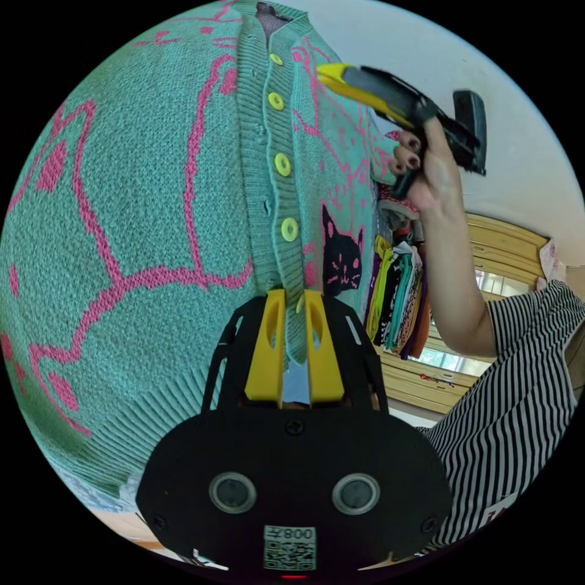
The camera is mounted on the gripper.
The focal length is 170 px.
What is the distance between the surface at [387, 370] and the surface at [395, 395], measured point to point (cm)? ~45.8 centimeters.
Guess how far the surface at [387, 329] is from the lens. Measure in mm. ~676 millimeters.
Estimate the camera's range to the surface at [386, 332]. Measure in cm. ~68.3 centimeters.
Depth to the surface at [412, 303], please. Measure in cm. ~62.2 centimeters.
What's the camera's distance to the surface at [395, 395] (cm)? ~197.9 centimeters.
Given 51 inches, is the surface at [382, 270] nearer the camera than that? Yes.
